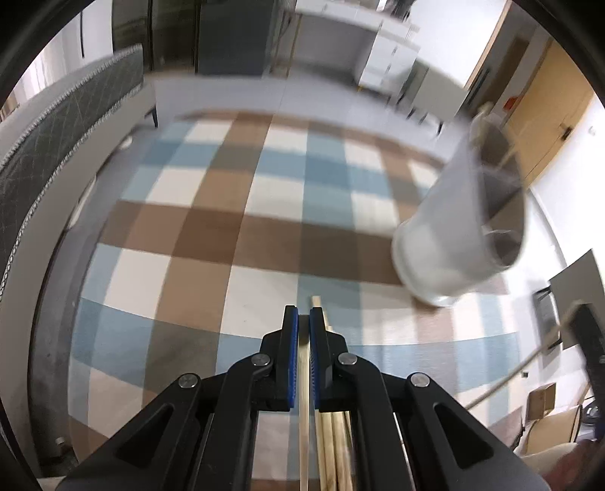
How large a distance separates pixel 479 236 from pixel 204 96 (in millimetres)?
1467

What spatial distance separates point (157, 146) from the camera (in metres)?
0.291

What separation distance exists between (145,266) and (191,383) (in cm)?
19.5

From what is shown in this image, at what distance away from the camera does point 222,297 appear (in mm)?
210

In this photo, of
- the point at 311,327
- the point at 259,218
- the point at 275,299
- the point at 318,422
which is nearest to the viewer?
the point at 311,327

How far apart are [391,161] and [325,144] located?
0.127 meters

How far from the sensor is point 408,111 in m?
1.375

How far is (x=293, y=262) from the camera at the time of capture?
242mm

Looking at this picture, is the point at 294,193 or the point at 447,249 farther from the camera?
the point at 294,193

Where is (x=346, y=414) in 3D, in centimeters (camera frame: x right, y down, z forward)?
(3.9, 14.0, 17.2)

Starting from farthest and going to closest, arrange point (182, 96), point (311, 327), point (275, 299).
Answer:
point (182, 96)
point (275, 299)
point (311, 327)

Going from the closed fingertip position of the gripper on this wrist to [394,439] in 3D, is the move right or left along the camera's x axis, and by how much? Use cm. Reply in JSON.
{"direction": "right", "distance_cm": 2.3}

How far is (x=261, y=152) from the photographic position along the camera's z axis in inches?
12.55

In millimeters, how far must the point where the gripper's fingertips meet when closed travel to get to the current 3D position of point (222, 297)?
109

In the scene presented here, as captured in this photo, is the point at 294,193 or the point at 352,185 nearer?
the point at 294,193

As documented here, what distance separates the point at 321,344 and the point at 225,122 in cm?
40.1

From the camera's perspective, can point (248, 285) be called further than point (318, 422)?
Yes

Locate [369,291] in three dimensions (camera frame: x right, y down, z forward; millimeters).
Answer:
(73, 36, 243)

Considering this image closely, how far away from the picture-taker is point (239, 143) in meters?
0.321

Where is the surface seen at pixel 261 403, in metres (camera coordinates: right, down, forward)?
(-0.013, 0.047, 0.063)

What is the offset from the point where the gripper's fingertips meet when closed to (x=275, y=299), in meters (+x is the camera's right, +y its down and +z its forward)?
(-0.025, 0.005, 0.089)

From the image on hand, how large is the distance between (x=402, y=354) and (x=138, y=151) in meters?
1.103

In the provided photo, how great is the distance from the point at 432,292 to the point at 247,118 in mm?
402

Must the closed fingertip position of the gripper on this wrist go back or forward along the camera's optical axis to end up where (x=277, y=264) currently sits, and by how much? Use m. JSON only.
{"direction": "forward", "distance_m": 0.106}

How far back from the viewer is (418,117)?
1.491m

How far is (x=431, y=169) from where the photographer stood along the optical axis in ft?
1.331

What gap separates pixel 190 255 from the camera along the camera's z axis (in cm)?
22.2
